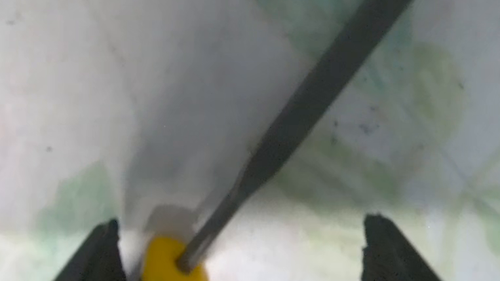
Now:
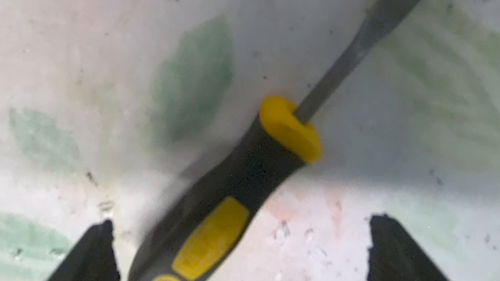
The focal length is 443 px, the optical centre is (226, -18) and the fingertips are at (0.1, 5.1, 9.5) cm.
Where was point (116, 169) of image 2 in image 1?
out of view
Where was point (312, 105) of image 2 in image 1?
[198, 249]
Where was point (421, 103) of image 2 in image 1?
[311, 230]
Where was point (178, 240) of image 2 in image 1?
out of view
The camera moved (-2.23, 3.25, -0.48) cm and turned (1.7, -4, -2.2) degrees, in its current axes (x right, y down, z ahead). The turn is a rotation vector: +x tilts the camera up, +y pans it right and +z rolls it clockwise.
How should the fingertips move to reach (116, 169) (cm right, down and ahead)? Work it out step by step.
Same point in image 1: out of view, so can't triangulate
Depth ≈ 11.5 cm
Right of the camera ≈ -2.9 cm
Down from the camera ≈ 4.5 cm
From the fingertips = (right, down, depth) - fingertips = (-2.9, 4.5, 11.5) - (0.1, 5.1, 9.5) = (-3.0, -0.6, 2.0) cm
If I closed now, would that point be between the fingertips? no
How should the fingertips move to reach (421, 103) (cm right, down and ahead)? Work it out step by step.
Same point in image 1: (311, 230)
Lens distortion: small
Corrected for the turn = (311, 230) rotated by (-1.7, 4, 2.2) degrees = (335, 255)
Shift in y = 255 - 103 = 152 px
Pixels from centre = 255 - (-18) = 273 px
Depth = (focal length · move down - pixels from centre · move ahead) / shift = (443 · 3.25 - 273 · (-0.48)) / 152 = (1439.75 - (-131.04)) / 152 = 1570.79 / 152 = 10.3 cm
Right of the camera ≈ 4.5 cm
Down from the camera ≈ 2.6 cm
From the fingertips = (right, down, depth) - fingertips = (4.5, 2.6, 10.3) - (0.1, 5.1, 9.5) = (4.4, -2.5, 0.8) cm
If I closed now, would that point be between the fingertips? no
